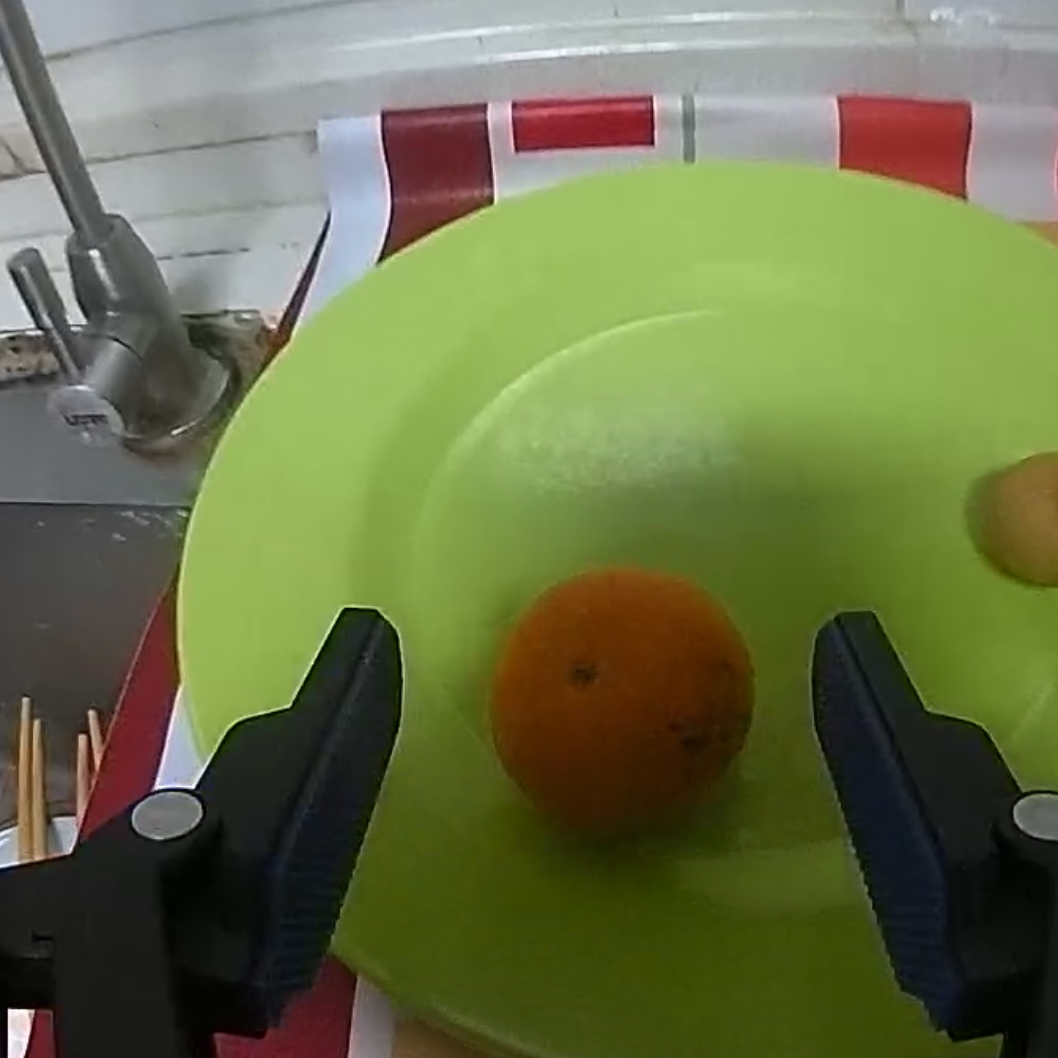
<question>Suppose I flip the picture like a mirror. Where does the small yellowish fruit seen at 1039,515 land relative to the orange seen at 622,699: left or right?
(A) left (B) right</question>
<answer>(A) left</answer>
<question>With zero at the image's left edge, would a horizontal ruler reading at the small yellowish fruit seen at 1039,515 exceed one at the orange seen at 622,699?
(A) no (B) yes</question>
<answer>(B) yes</answer>
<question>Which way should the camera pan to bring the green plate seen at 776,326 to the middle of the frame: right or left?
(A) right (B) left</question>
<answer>(A) right</answer>
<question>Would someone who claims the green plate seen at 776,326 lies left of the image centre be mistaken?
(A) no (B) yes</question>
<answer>(B) yes</answer>
